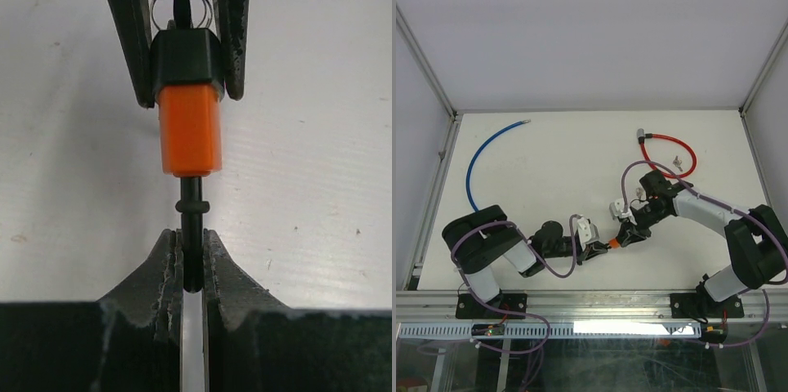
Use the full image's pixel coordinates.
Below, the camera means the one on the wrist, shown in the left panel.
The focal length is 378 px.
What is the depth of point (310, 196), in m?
0.180
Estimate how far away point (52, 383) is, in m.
0.032
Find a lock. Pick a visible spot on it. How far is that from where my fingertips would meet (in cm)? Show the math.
Where the fingertips would meet: pixel (194, 239), depth ≈ 14.9 cm
Lock: pixel (188, 128), depth ≈ 11.2 cm
Forward = object depth - fingertip depth = 11.2 - 14.9 = -3.7 cm
Right of the fingertips ≈ -0.2 cm
Down from the fingertips ≈ -3.7 cm
Straight-line distance = √(forward² + right² + down²) = √((-3.7)² + (-0.2)² + (-3.7)²) = 5.2 cm
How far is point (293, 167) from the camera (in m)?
0.186
